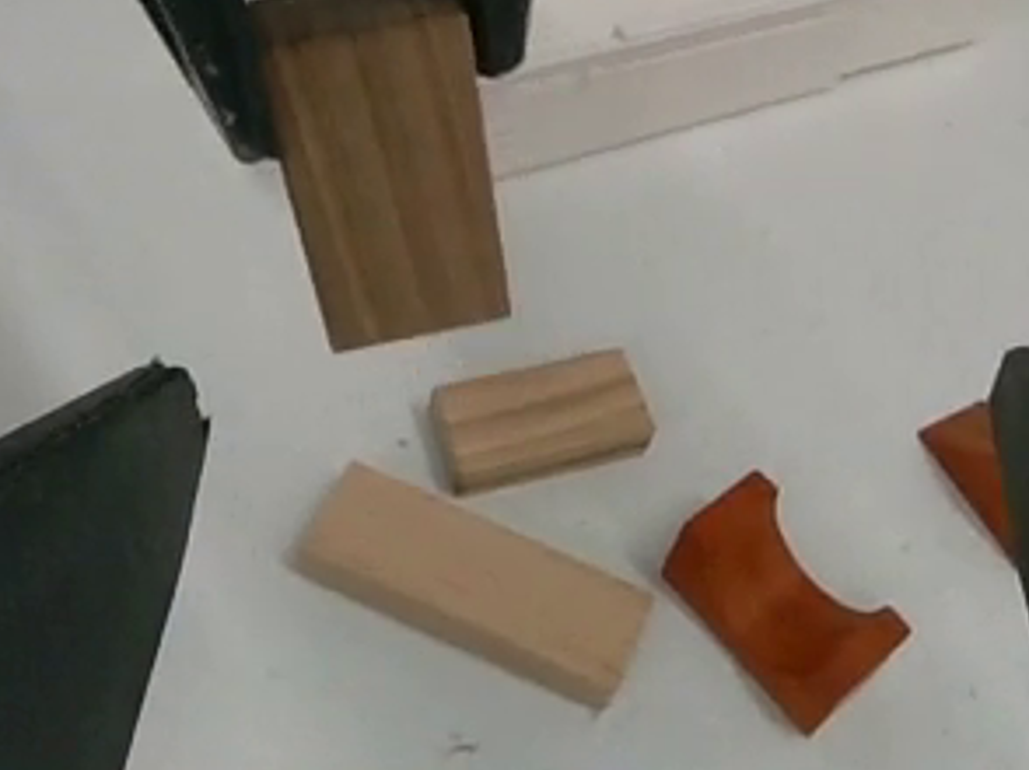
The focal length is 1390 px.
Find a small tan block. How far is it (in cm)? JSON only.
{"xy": [523, 425], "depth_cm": 39.1}
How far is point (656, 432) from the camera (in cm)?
41.5
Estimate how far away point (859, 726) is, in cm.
36.8
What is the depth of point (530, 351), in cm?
42.5
